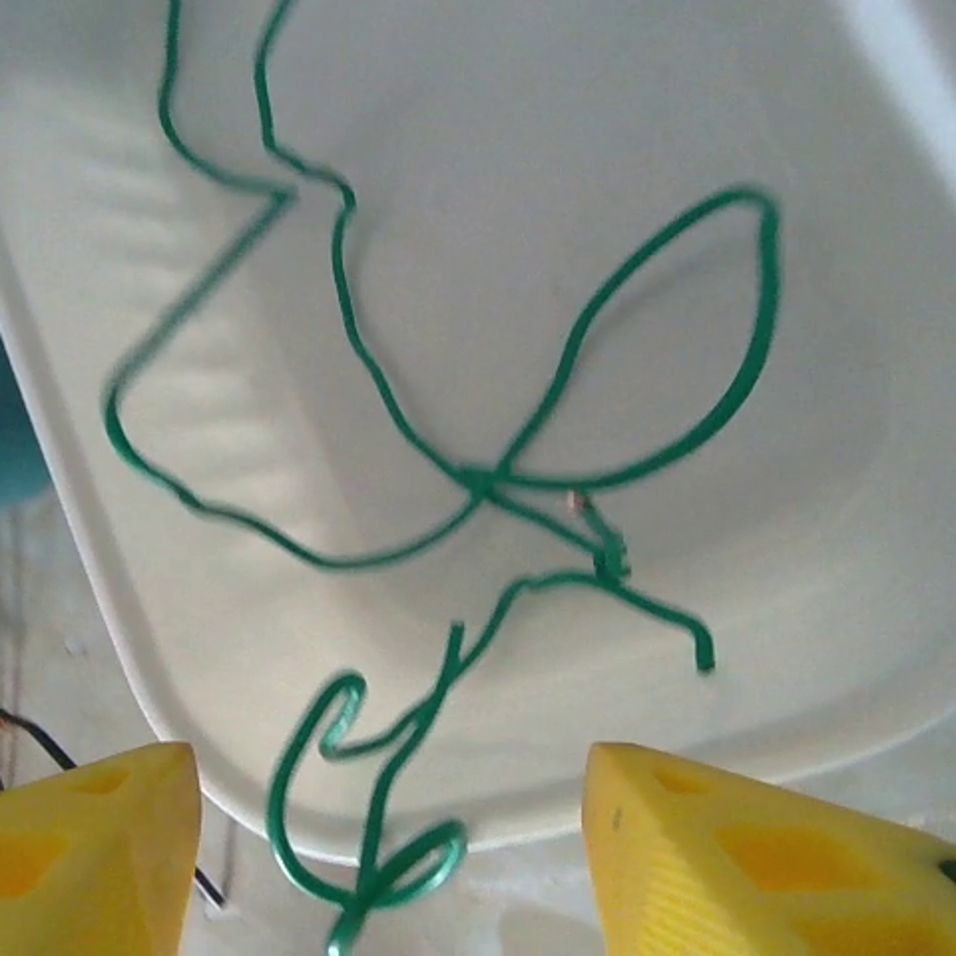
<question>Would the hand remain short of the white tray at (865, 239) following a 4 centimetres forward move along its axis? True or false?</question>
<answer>True.</answer>
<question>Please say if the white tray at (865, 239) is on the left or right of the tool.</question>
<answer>Right.</answer>
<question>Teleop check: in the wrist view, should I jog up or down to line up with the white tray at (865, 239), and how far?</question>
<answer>Up by 5.2 centimetres.</answer>
